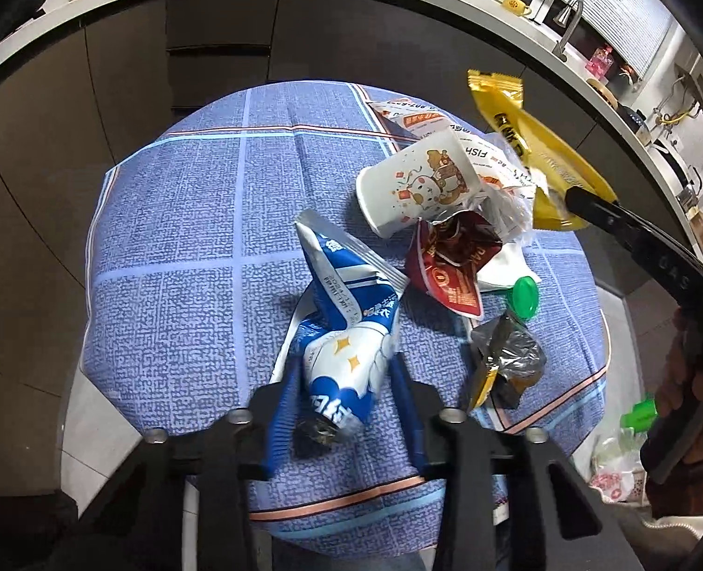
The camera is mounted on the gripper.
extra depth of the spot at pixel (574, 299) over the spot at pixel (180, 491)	19.9 cm.
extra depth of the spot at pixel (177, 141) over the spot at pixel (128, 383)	9.9 cm.
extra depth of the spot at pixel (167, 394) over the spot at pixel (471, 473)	7.1 cm.
